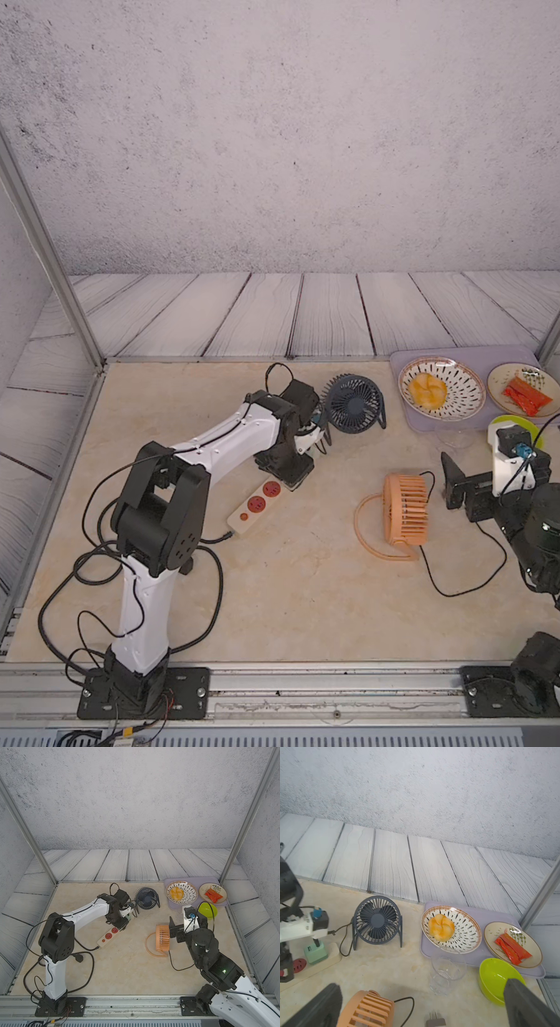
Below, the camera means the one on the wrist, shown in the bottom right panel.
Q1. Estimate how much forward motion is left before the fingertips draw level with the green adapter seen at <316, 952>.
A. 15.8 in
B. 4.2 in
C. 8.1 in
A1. C

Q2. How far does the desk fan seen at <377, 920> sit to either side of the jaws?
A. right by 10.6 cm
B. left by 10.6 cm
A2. B

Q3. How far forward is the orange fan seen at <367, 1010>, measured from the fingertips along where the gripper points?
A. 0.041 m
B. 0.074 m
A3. B

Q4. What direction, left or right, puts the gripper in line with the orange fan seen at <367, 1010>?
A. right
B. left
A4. B

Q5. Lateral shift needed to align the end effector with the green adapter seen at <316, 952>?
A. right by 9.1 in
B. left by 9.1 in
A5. B

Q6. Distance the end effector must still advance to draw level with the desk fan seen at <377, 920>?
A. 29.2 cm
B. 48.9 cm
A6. A

